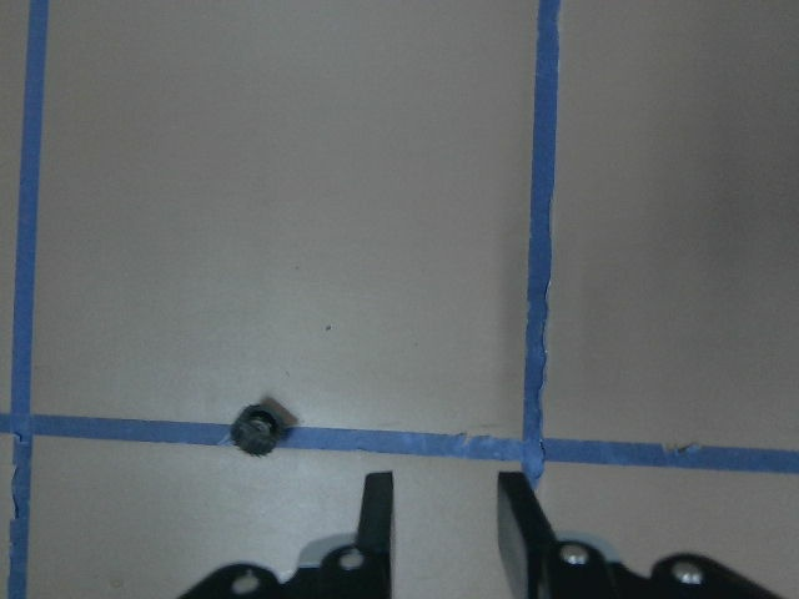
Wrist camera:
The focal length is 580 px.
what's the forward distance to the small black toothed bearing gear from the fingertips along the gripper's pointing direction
About 103 millimetres along the axis.

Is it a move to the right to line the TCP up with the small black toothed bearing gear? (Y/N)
N

